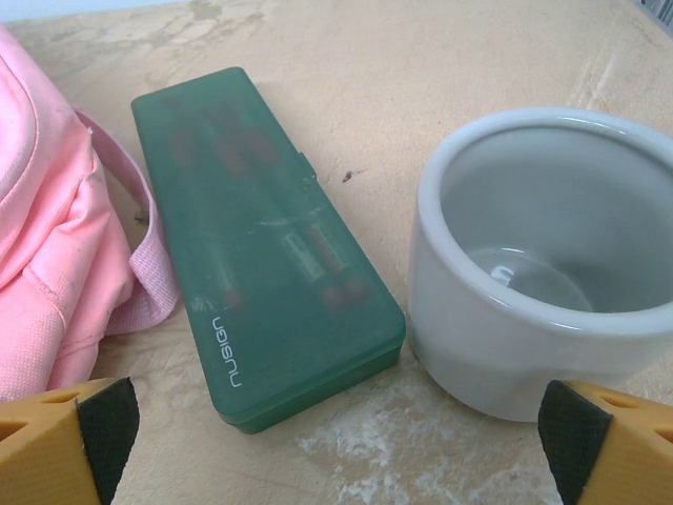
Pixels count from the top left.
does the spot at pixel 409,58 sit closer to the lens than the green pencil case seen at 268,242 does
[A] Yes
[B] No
B
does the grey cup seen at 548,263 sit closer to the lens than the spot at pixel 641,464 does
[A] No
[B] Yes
A
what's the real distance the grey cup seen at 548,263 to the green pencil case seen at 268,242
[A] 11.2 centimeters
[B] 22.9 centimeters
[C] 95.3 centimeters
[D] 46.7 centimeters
A
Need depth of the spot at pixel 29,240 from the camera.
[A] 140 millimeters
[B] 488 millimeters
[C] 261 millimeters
A
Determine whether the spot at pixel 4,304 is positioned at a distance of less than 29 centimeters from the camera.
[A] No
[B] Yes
B
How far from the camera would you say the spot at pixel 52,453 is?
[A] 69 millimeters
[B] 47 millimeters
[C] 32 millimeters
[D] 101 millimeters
A
